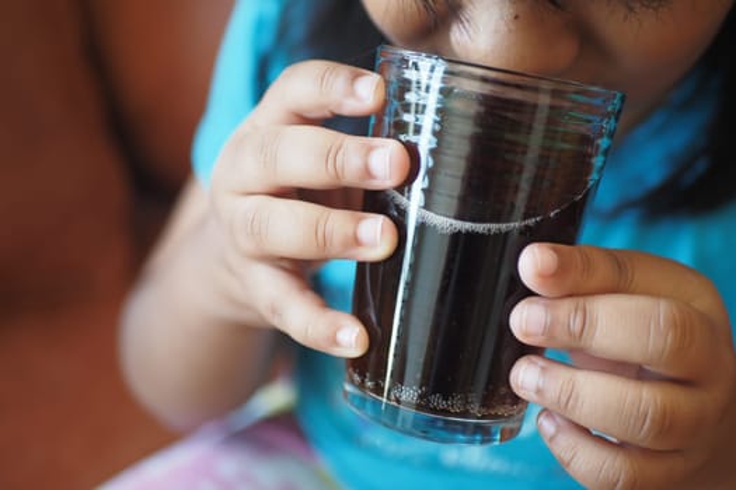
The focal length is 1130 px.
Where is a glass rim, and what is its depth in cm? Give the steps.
Pixel: (501, 72)
Endpoints: (377, 49), (624, 97)
Size in pixels = √((624 - 377)² + (97 - 49)²) = 252 px
Real size ≈ 7.3 cm
Distance from the camera = focal length × real size / size in pixels = 1130 × 7.3 / 252 = 32.7 cm
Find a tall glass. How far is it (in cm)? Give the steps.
Pixel: (468, 237)
Endpoints: (418, 436), (510, 72)
Size in pixels = √((510 - 418)² + (436 - 72)²) = 375 px
Real size ≈ 11.4 cm
Distance from the camera = focal length × real size / size in pixels = 1130 × 11.4 / 375 = 34.4 cm
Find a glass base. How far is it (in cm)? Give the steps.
Pixel: (432, 422)
Endpoints: (348, 403), (513, 437)
Size in pixels = √((513 - 348)² + (437 - 403)²) = 168 px
Real size ≈ 5.5 cm
Distance from the camera = focal length × real size / size in pixels = 1130 × 5.5 / 168 = 37.0 cm
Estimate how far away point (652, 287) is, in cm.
36.9
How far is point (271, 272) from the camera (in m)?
0.402
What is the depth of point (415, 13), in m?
0.387
